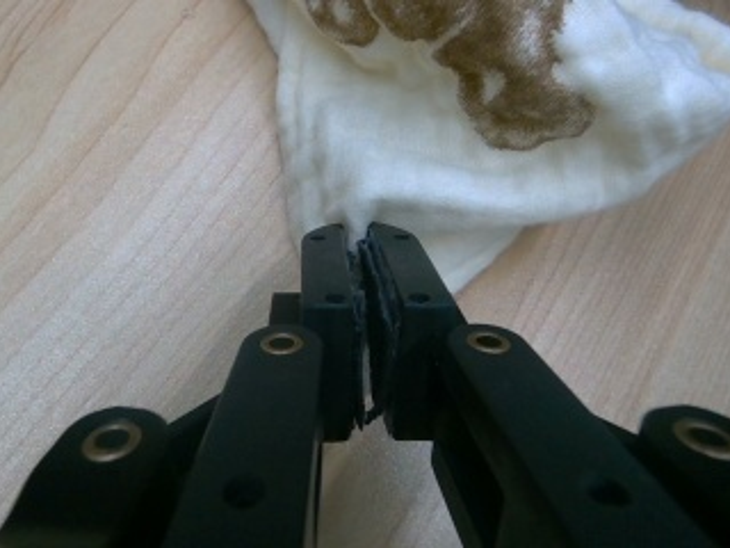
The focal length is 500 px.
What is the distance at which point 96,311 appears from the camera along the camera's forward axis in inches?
4.06

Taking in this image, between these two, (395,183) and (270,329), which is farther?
(395,183)

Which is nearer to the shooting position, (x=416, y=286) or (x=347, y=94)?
(x=416, y=286)

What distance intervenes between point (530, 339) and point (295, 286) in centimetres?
5.6

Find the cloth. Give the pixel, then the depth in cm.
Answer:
(473, 172), 10.3 cm

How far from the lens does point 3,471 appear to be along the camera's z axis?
3.52 inches

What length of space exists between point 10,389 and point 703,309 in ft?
0.52

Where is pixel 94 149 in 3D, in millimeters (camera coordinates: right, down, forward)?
(-67, -31, 117)

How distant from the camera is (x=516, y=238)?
0.415ft

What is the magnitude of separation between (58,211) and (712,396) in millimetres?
157

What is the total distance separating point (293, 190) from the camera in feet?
0.38

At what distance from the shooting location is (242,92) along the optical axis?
0.13 metres

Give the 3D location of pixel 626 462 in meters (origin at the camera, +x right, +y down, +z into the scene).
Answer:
(0.026, 0.019, 0.053)

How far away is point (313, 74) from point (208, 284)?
56 mm

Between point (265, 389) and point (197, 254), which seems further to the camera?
point (197, 254)

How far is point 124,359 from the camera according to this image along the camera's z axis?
0.10 metres

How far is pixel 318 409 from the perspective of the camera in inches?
2.51

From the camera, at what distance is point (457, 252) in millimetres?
109
